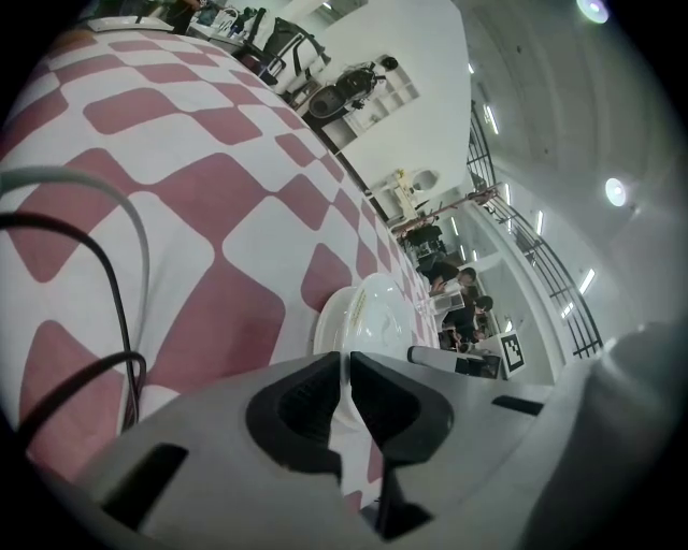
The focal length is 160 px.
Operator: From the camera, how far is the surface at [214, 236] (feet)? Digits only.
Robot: 0.3
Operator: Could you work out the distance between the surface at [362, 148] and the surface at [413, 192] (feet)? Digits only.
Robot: 4.7
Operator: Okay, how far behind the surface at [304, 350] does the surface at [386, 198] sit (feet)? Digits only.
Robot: 11.0
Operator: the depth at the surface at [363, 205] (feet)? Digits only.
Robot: 1.2
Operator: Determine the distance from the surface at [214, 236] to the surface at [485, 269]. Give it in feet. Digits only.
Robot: 16.2
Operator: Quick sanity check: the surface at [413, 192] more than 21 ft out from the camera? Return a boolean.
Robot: False
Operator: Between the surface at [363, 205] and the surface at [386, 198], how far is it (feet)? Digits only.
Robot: 11.8
